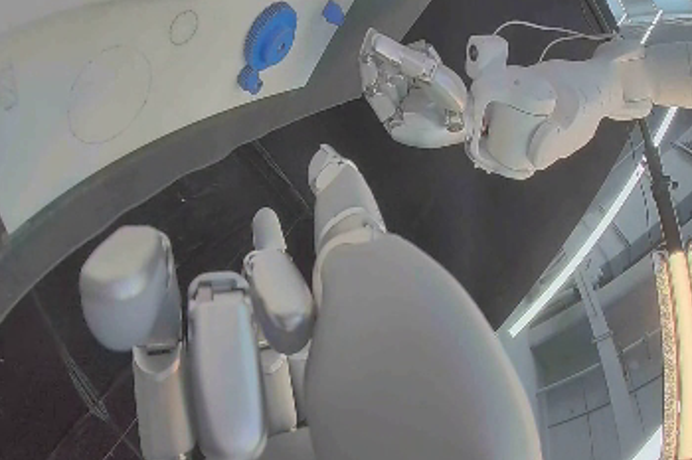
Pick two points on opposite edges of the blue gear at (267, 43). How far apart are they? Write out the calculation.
True size ~ 6.0 cm
Edge pixels: (255, 69), (287, 4)
Size in the image = sqrt((287 - 255)**2 + (69 - 4)**2) = 72 px
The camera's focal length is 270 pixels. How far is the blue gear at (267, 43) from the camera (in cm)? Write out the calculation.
Depth = focal length * true size / size in the image = 270 * 6.0 / 72 = 22.5 cm
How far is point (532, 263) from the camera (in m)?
1.067
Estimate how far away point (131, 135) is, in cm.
16.3
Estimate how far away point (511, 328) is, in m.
2.020
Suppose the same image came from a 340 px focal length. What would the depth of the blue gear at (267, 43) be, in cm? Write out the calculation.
Depth = focal length * true size / size in the image = 340 * 6.0 / 72 = 28.3 cm
